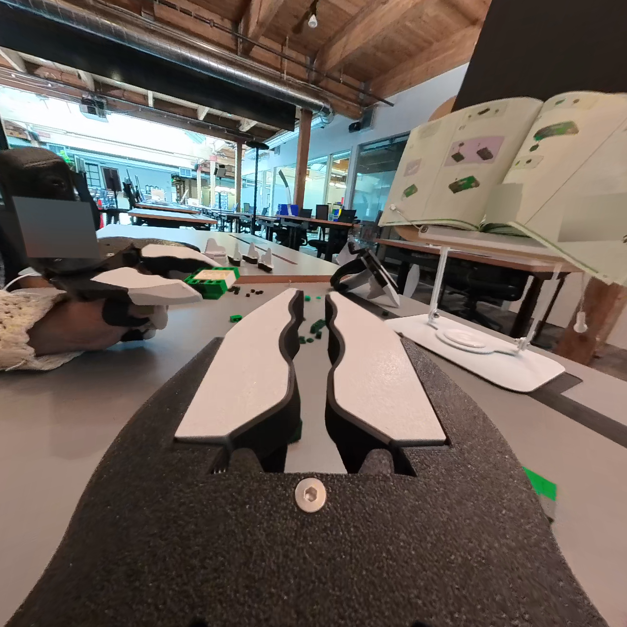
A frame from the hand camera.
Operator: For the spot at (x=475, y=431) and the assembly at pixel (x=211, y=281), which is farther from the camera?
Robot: The assembly at pixel (x=211, y=281)
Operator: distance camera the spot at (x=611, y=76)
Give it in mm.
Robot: About 296 millimetres
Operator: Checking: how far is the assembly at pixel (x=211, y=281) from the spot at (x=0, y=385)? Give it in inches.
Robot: About 7.8 inches
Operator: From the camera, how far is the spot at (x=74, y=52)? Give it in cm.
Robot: About 348.5 centimetres
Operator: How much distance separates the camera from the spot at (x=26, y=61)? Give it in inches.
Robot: About 188.2 inches
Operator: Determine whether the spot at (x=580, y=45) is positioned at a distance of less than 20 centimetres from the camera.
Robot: No
